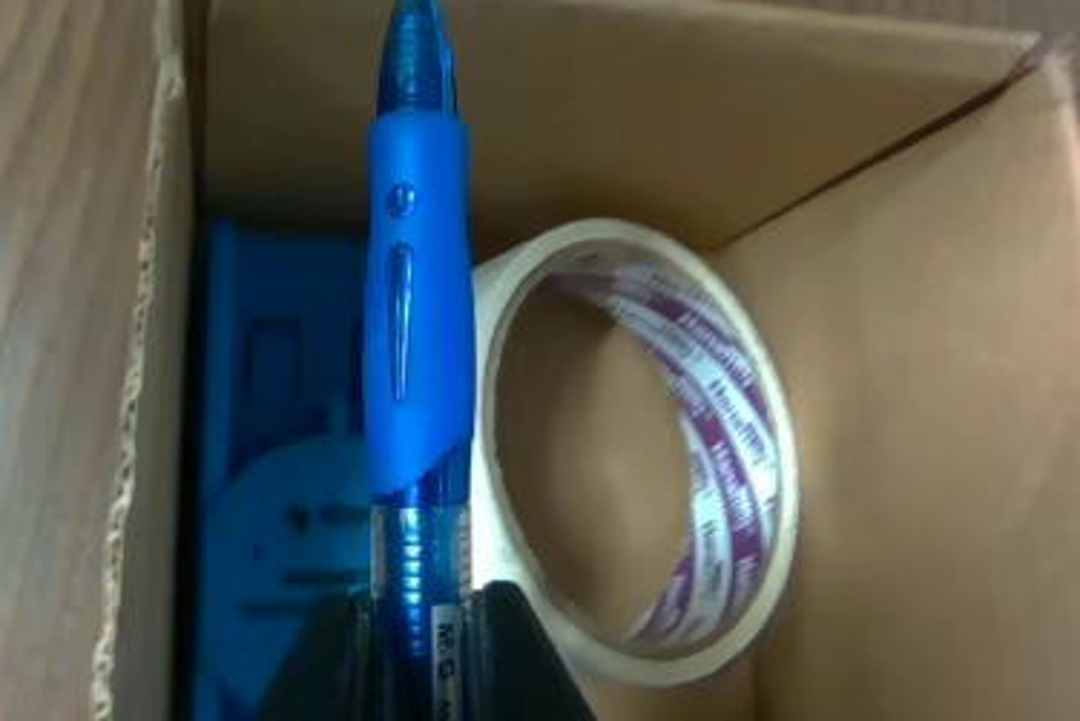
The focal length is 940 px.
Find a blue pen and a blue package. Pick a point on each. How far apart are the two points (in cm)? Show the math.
Blue pen: at (420, 271), depth ≈ 9.2 cm
Blue package: at (285, 544), depth ≈ 17.1 cm
Offset in the image plane ≈ 5.3 cm
Depth offset = 17.1 - 9.2 = 7.9 cm
Total distance = √(offset in the image plane² + depth offset²) = √(5.3² + 7.9²) = 9.5 cm
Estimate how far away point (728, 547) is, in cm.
20.4
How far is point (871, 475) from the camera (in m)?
0.182
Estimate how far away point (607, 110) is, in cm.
15.8
